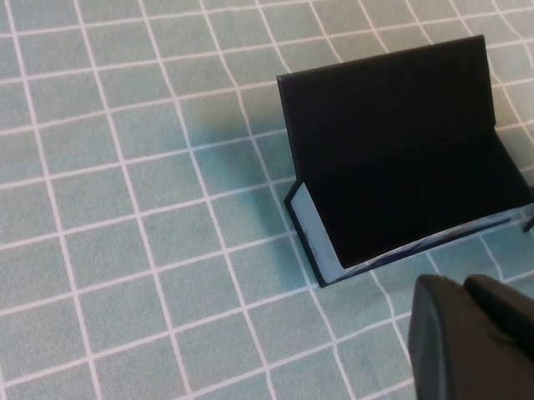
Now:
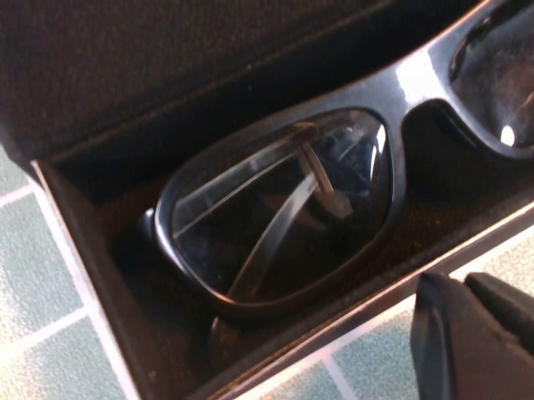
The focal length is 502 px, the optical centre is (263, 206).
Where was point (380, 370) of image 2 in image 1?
[400, 271]
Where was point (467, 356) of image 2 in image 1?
on the gripper
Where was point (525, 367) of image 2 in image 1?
on the gripper
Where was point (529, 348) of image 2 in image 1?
on the gripper
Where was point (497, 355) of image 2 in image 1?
on the gripper
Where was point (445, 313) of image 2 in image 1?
on the gripper
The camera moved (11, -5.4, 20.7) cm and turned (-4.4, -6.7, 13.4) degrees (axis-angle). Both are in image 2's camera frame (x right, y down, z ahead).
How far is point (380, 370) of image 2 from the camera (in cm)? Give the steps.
Same point in image 1: (400, 271)
Lens distortion: small
Corrected for the turn = (400, 271) rotated by (4.4, 6.7, -13.4) degrees = (472, 193)
Parallax in y = 193 - 370 = -177 px
Pixels from centre = 193 - 206 = -13 px
Depth = (focal length * move down - pixels from centre * move ahead) / parallax = (502 * (-5.4) - (-13) * 20.7) / (-177) = (-2710.8 - (-269.1)) / (-177) = -2441.7 / (-177) = 13.8 cm
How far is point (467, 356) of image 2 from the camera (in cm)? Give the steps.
Same point in image 1: it moves with the camera, so can't triangulate
Depth: about 7.8 cm
